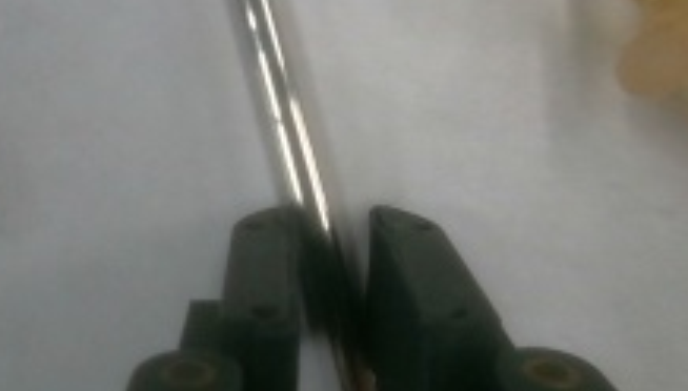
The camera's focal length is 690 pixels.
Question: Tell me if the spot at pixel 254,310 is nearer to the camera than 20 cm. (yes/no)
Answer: Yes.

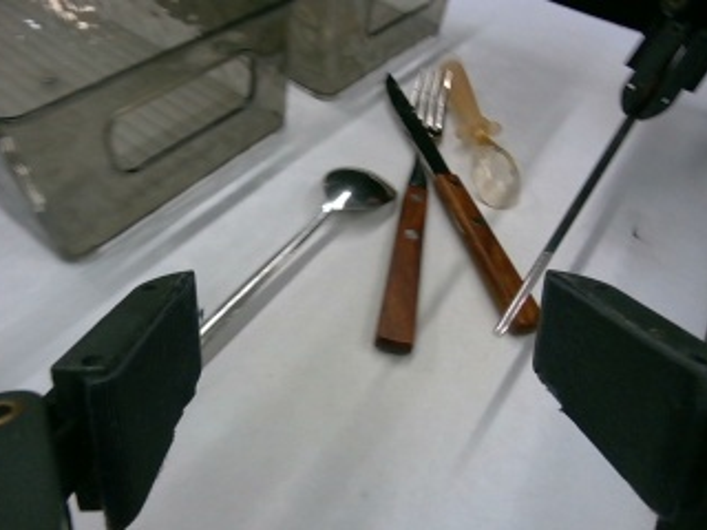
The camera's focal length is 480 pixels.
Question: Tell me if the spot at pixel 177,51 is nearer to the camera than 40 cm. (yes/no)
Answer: Yes.

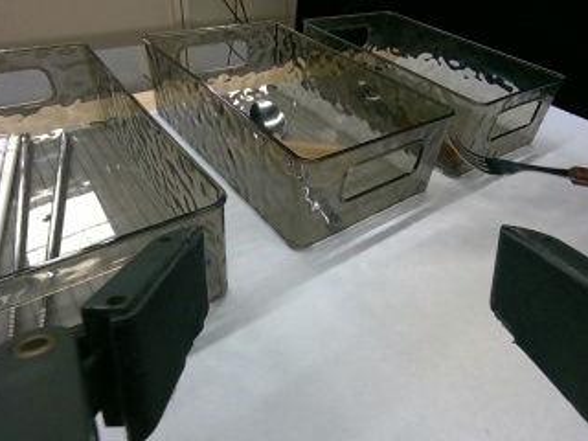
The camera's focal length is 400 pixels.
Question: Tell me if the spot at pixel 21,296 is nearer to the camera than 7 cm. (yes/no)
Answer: No.

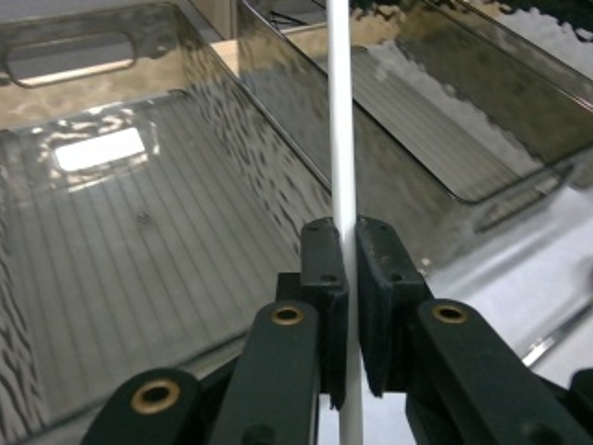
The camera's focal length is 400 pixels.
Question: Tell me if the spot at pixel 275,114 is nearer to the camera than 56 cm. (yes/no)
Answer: Yes.

